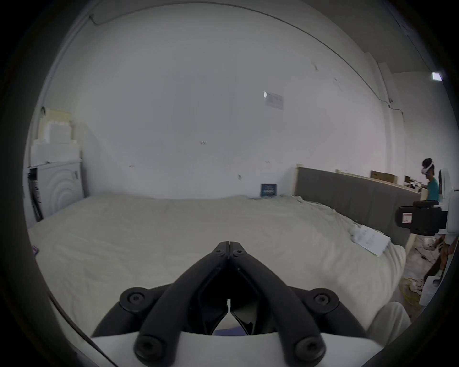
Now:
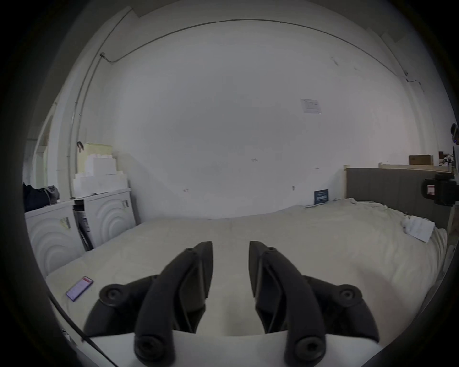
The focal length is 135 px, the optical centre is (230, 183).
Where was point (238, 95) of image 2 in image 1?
[202, 77]
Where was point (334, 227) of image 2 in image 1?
[271, 221]
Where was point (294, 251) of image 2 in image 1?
[218, 239]
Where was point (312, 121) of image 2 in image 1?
[272, 115]
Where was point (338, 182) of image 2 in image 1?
[288, 179]
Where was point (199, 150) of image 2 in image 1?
[150, 126]
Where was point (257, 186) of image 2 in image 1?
[202, 169]
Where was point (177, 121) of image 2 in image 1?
[136, 94]
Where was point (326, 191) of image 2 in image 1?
[275, 185]
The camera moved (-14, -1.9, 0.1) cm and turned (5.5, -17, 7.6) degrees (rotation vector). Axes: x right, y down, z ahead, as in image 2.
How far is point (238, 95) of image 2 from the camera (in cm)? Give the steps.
Same point in image 1: (202, 77)
Lens distortion: too large to triangulate
Estimated depth ≈ 110.8 cm
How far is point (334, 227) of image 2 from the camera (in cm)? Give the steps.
Same point in image 1: (271, 221)
Lens distortion: too large to triangulate
Estimated depth ≈ 60.2 cm
